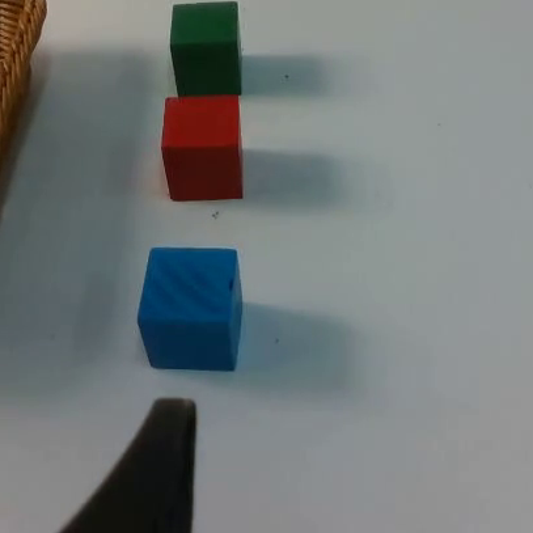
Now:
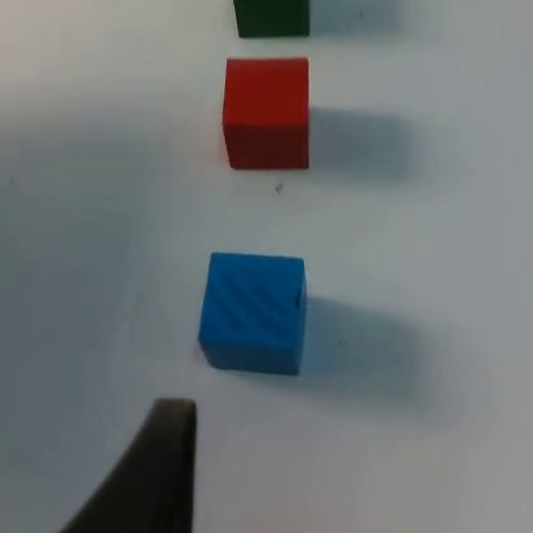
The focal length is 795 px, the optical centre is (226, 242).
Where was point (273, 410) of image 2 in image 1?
[210, 403]
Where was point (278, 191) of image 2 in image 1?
[214, 217]
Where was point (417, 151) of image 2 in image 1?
[342, 181]
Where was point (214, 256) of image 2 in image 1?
[153, 250]
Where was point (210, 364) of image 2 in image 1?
[149, 364]
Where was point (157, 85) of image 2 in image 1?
[102, 136]
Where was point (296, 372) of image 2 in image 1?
[232, 367]
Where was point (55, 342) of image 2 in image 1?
out of view
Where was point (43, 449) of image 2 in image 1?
out of view
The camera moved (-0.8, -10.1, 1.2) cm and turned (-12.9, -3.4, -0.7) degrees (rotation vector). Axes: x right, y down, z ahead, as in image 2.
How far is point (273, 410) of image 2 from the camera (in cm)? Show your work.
Match in image 1: (210, 403)
Lens distortion: small
With the camera's turn undone = (210, 403) rotated by (12.9, 3.4, 0.7) degrees = (256, 222)
Shift in y = 222 - 410 = -188 px
Pixels from centre = 222 - 242 = -20 px
Depth = (focal length × move down - pixels from centre × move ahead) / shift = (795 × (-10.1) - (-20) × 1.2) / (-188) = (-8029.5 - (-24)) / (-188) = -8005.5 / (-188) = 42.6 cm
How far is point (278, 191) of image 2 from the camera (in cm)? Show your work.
Match in image 1: (214, 217)
Lens distortion: small
With the camera's turn undone = (214, 217) rotated by (12.9, 3.4, 0.7) degrees = (263, 33)
Shift in y = 33 - 191 = -158 px
Pixels from centre = 33 - 242 = -209 px
Depth = (focal length × move down - pixels from centre × move ahead) / shift = (795 × (-10.1) - (-209) × 1.2) / (-158) = (-8029.5 - (-250.8)) / (-158) = -7778.7 / (-158) = 49.2 cm
